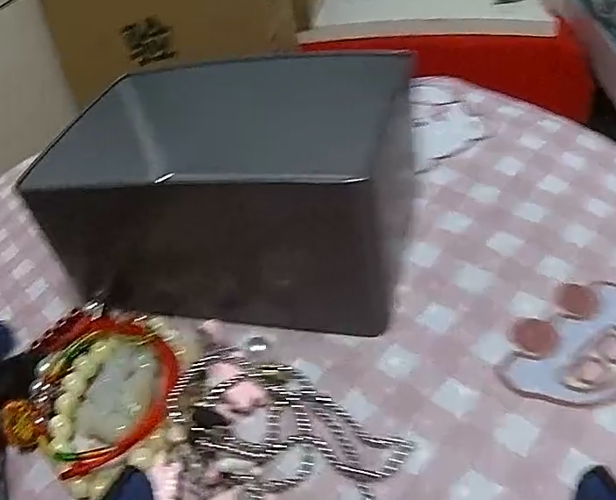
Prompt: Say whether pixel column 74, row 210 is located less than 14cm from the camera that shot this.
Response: No.

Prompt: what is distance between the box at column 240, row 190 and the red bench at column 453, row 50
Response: 1279mm.

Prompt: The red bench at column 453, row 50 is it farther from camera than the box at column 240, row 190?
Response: Yes.

